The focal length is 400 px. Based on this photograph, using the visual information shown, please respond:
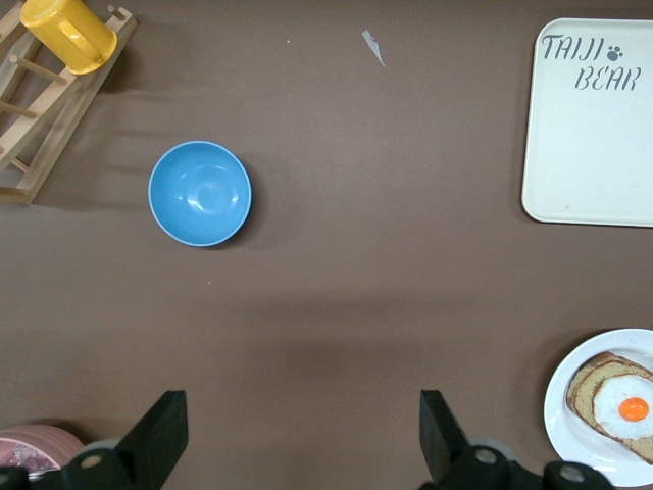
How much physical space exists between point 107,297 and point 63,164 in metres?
0.200

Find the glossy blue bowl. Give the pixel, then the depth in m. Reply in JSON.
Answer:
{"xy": [201, 193], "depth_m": 0.549}

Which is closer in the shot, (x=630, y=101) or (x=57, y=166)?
(x=630, y=101)

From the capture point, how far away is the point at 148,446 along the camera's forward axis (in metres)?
0.118

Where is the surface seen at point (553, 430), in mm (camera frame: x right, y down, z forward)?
(306, 247, 536)

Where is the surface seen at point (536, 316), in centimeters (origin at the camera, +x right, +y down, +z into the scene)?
(29.0, 9.5, 55.1)

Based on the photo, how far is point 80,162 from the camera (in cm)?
55.9

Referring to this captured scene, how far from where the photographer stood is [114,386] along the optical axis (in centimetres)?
58.5

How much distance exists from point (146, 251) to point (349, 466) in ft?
1.414

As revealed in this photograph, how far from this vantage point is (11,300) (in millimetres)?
581

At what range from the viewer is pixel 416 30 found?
0.527m

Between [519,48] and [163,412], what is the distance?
59.4cm

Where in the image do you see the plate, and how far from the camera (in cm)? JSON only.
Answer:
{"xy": [573, 437], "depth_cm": 54.0}

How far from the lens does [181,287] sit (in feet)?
1.864

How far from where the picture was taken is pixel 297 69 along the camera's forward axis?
0.536 meters

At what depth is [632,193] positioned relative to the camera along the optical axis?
0.529 metres

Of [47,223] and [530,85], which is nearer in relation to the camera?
[530,85]

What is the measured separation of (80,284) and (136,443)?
21.80 inches
